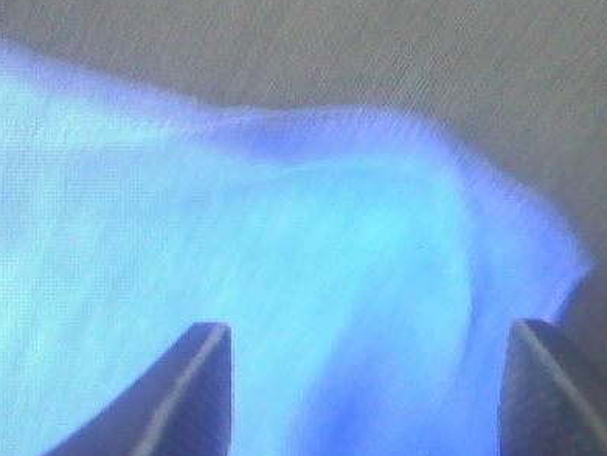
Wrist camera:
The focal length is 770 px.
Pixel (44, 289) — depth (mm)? I'd say 182 millimetres.
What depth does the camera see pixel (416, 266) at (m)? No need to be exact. That's 0.18 metres.
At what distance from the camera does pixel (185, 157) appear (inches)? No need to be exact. Depth: 8 inches.
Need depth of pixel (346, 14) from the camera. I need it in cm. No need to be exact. 21 centimetres, roughly.
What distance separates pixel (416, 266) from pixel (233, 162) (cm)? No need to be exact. About 5 centimetres apart.
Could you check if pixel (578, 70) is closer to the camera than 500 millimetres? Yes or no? yes
